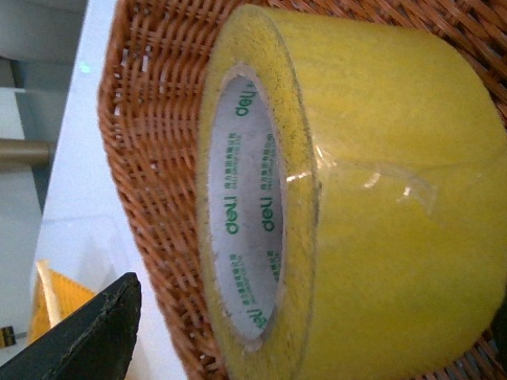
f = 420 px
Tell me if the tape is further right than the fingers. yes
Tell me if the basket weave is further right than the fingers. no
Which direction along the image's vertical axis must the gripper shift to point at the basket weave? up
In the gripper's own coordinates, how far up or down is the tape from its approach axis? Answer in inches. up: 1.3 inches
